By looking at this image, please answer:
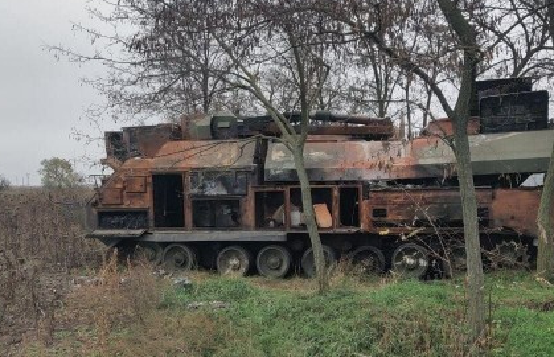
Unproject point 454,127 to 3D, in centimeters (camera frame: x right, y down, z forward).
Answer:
(172, -49, 629)

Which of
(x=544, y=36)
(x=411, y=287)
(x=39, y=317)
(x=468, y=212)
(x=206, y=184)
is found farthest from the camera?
(x=206, y=184)

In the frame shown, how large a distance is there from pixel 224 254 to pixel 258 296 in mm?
4261

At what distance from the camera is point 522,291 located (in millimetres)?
9242

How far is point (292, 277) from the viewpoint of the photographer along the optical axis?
12993mm

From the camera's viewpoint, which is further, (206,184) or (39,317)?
(206,184)

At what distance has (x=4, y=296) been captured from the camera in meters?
7.27

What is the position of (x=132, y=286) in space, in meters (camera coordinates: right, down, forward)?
(-1.76, 1.32, 8.12)

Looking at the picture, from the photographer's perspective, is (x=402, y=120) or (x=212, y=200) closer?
(x=402, y=120)

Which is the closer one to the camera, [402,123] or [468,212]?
[468,212]

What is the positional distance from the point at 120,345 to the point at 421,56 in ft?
13.1

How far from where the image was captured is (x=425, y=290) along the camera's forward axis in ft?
29.0

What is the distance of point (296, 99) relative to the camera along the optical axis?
37.7 feet

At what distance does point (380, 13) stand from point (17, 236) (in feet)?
30.9

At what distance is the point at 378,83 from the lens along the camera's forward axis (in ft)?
52.7

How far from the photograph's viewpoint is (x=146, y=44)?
330 inches

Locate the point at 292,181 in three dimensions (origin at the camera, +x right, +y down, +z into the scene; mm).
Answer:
(308, 63, 12609)

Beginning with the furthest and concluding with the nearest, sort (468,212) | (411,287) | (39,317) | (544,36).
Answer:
(544,36), (411,287), (39,317), (468,212)

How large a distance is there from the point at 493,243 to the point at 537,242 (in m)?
0.78

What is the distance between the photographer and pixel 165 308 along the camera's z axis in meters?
8.28

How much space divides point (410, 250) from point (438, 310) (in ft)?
16.5

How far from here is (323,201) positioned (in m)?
12.8

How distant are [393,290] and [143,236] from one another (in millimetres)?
6387
